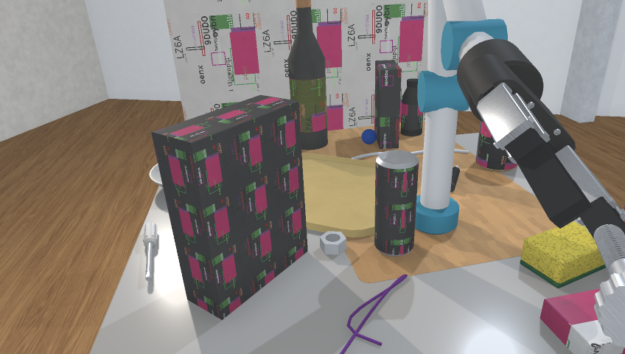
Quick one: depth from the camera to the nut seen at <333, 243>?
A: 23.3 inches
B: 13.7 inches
A
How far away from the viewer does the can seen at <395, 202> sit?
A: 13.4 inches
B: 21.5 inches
B
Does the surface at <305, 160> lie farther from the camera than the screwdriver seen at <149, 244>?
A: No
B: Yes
B
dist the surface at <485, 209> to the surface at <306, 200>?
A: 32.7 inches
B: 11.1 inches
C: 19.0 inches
B
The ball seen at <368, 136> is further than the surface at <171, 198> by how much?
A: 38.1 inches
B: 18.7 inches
B
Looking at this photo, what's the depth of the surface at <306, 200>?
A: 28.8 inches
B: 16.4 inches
A
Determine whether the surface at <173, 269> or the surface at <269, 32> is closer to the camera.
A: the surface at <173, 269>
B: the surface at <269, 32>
A
